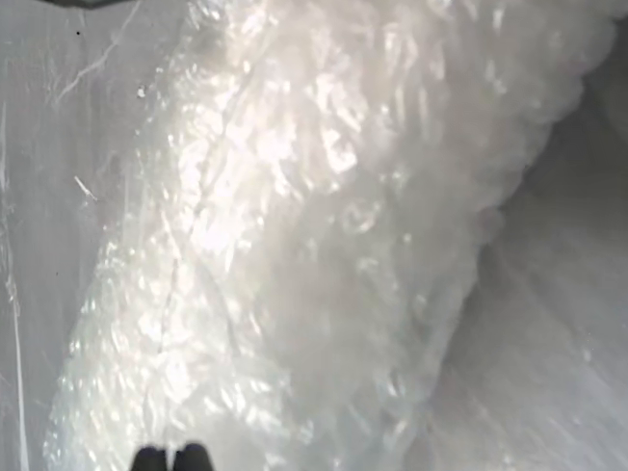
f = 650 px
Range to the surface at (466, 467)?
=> 18.6cm
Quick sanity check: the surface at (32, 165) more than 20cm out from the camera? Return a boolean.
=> True
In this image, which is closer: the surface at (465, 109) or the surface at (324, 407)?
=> The surface at (465, 109)
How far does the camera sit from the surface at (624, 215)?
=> 16.3cm
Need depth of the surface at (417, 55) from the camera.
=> 10.4cm
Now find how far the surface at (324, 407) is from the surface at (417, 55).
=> 6.1cm
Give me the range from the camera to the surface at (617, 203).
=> 16.3cm
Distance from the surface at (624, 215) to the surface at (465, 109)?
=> 7.1cm
